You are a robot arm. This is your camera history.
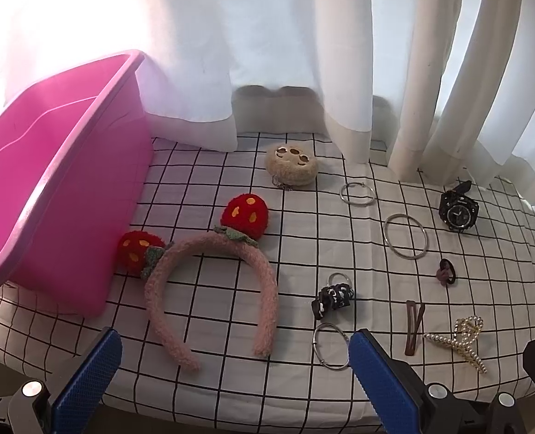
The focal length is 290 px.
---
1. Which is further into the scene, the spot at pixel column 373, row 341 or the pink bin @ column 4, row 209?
The pink bin @ column 4, row 209
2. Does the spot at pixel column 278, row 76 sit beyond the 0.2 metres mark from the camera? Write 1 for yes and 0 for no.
1
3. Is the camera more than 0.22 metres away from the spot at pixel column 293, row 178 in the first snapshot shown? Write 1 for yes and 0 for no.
1
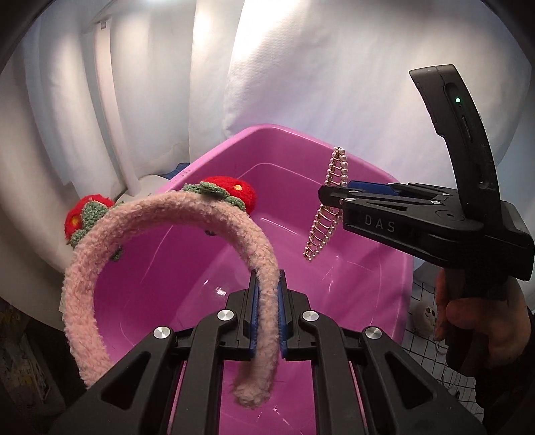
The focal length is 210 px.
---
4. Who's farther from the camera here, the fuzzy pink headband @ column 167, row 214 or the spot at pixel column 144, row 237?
The spot at pixel column 144, row 237
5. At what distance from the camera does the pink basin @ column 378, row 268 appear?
About 0.218 metres
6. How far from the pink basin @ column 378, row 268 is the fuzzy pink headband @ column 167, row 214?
About 0.228 metres
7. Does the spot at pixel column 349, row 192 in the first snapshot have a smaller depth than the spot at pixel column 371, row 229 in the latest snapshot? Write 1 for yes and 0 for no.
0
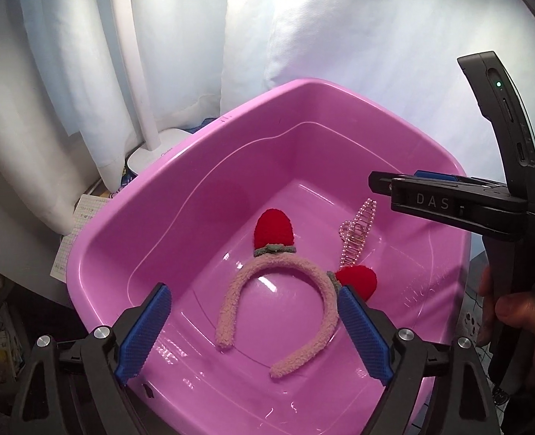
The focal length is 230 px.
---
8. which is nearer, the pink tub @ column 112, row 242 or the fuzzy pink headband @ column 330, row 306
The pink tub
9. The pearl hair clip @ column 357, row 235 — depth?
About 0.341 metres
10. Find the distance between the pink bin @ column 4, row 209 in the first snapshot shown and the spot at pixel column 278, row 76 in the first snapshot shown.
About 0.474 metres
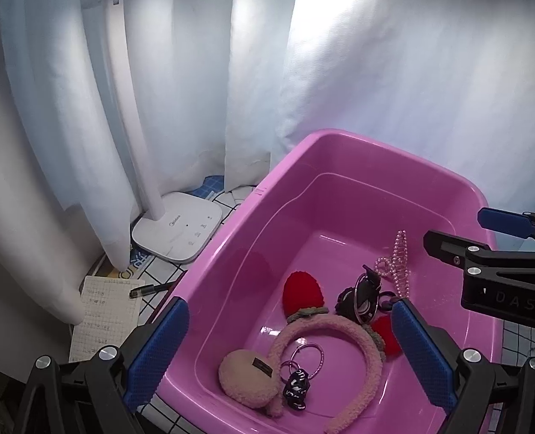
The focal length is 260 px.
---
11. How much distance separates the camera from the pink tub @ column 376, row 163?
About 0.336 metres
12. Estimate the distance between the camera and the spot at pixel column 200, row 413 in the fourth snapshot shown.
About 0.120 metres
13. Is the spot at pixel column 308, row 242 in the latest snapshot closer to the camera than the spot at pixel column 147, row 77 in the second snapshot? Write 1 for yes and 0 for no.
0
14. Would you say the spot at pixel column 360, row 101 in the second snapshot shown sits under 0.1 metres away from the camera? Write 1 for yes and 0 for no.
0
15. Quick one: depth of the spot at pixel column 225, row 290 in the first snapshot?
About 0.317 metres
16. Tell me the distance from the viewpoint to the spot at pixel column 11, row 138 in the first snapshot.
About 0.306 metres
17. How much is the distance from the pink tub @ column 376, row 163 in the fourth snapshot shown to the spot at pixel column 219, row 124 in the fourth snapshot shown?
About 0.300 metres
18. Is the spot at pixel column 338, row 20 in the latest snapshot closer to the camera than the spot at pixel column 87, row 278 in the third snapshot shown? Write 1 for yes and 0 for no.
0
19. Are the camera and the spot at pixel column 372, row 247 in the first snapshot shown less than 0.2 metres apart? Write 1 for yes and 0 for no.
0
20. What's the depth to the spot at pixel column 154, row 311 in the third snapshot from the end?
About 0.226 metres
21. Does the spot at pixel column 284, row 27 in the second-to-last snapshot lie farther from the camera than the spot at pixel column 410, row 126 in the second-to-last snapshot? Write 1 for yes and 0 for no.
0
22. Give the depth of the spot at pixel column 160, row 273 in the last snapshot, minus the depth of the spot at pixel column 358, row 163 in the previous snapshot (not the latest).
0.080 metres
